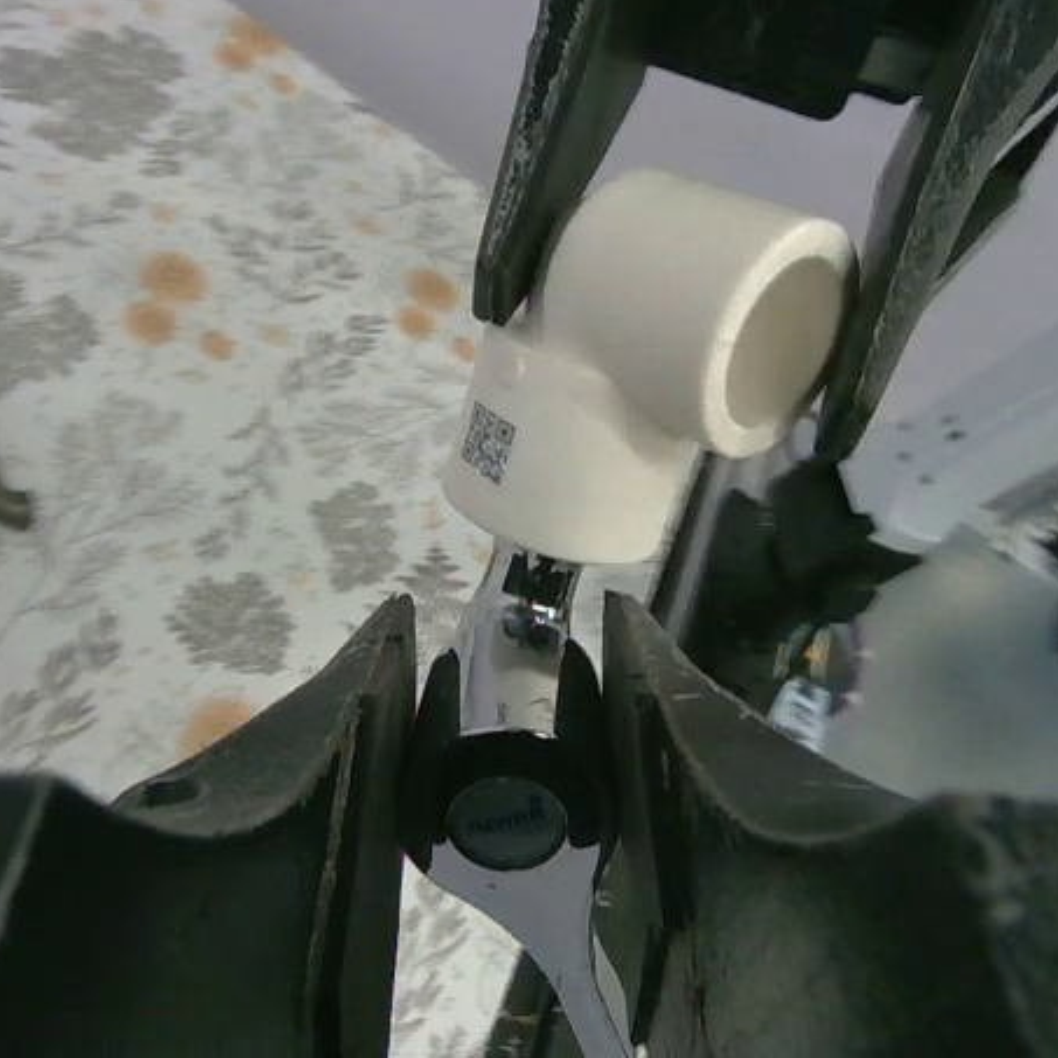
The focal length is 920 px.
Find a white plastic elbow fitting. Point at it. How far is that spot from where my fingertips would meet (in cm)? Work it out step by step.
Where the fingertips would meet: pixel (513, 621), depth ≈ 14.9 cm
White plastic elbow fitting: pixel (676, 328), depth ≈ 11.8 cm
Forward = object depth − fingertip depth = 11.8 − 14.9 = -3.1 cm
Right of the fingertips ≈ 2.1 cm
Down from the fingertips ≈ -4.2 cm
Total distance = √(forward² + right² + down²) = √((-3.1)² + 2.1² + (-4.2)²) = 5.6 cm
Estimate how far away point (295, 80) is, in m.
0.71
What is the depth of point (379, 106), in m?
0.77
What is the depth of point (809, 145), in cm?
70.9
